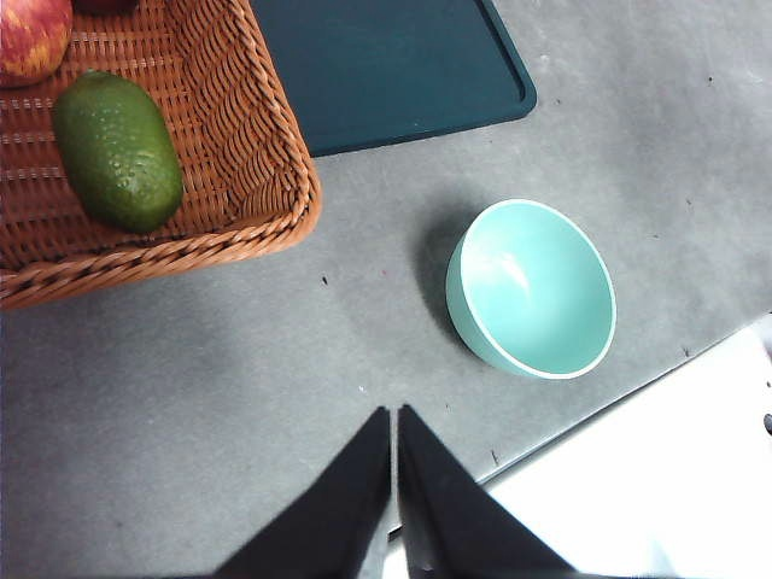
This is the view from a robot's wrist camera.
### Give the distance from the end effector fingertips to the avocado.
20.8 centimeters

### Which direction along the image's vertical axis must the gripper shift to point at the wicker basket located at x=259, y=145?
up

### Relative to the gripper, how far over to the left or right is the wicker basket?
7.7 centimeters to the left

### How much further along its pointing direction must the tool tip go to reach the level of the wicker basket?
21.4 centimeters

